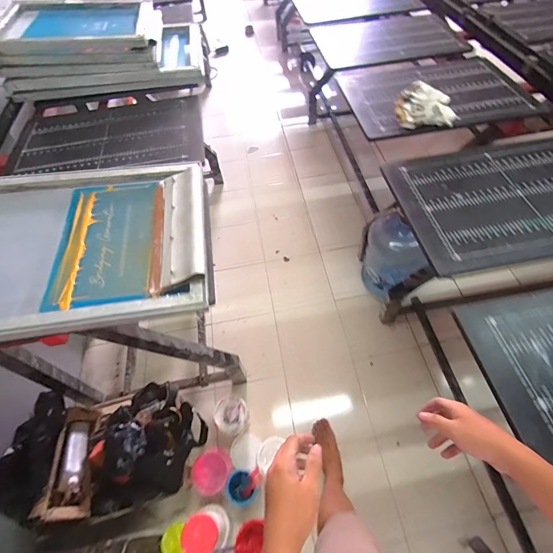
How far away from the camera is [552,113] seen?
1.029 m

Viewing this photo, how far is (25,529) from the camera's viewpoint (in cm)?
107.8

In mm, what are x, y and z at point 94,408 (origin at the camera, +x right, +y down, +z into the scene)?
(-657, 472, 1283)

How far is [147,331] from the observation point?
1.021 m

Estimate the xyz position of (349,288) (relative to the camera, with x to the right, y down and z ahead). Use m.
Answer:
(0.346, 0.052, 1.595)

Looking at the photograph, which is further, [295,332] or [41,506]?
[295,332]

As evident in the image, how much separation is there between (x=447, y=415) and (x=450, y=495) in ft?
2.746

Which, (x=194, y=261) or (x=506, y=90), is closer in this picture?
(x=194, y=261)

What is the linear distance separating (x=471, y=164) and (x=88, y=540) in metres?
1.673

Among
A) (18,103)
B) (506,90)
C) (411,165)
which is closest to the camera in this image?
(411,165)

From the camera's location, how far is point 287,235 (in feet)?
5.973

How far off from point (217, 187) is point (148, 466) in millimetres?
1462

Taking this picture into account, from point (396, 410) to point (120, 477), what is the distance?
3.198 ft

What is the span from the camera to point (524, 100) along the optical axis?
1.023 meters

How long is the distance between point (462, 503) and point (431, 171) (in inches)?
41.21

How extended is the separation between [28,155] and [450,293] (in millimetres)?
1722

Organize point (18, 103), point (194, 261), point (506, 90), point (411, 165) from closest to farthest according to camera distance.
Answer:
point (194, 261)
point (411, 165)
point (506, 90)
point (18, 103)

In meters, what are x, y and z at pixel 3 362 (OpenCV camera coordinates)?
(-0.722, 0.222, 0.939)

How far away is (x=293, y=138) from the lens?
234.7cm

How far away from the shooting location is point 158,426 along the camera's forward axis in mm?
1145

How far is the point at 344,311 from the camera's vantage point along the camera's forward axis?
153.6cm

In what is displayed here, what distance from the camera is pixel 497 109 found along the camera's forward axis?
98.5 centimetres
